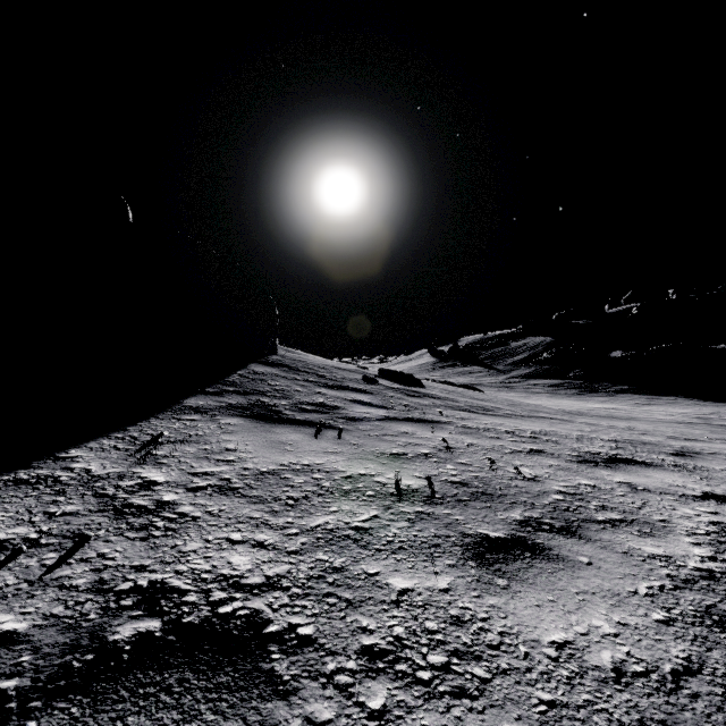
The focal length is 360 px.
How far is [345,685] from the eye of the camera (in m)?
0.92

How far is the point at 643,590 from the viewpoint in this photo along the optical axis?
1431mm

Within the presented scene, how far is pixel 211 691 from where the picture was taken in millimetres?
875

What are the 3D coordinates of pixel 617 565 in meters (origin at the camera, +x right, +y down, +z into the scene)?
(1.12, 0.89, 1.60)

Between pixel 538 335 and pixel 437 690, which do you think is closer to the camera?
pixel 437 690

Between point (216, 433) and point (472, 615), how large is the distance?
265cm

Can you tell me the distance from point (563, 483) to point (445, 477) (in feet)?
2.92

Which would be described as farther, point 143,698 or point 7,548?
point 7,548

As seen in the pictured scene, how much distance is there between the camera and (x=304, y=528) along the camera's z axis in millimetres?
1709

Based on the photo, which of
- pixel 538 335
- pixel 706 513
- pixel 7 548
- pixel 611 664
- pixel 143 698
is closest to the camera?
pixel 143 698

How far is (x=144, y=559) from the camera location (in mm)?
1367

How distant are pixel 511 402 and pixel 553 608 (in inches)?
399

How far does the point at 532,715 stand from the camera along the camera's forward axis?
2.89ft

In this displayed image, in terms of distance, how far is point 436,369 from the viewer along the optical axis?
5128 cm

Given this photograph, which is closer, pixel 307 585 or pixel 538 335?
pixel 307 585

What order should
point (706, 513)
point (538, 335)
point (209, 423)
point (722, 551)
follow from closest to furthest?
point (722, 551), point (706, 513), point (209, 423), point (538, 335)

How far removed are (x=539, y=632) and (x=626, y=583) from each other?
0.59 metres

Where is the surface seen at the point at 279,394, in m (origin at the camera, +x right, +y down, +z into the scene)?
(-1.23, 0.46, 5.34)

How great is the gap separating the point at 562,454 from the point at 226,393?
409 cm

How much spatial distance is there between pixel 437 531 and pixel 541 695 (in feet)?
2.80

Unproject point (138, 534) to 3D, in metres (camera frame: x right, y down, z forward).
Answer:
(-0.95, 0.73, 1.53)

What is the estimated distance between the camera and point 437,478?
101 inches

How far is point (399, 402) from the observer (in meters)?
6.47
